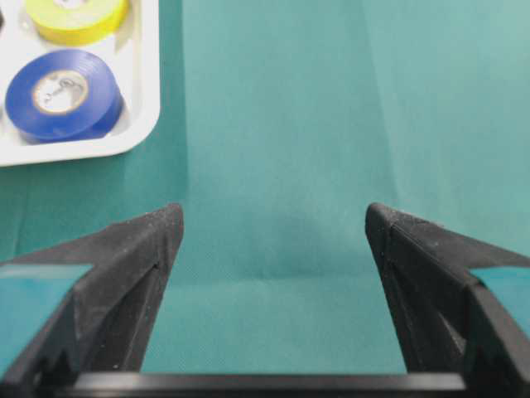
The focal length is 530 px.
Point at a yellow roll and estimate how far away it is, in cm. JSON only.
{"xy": [67, 22], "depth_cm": 38.6}
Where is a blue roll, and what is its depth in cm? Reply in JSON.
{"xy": [63, 97], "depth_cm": 38.1}
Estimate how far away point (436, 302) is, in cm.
10.8
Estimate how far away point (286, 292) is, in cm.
31.2
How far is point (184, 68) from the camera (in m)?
0.389
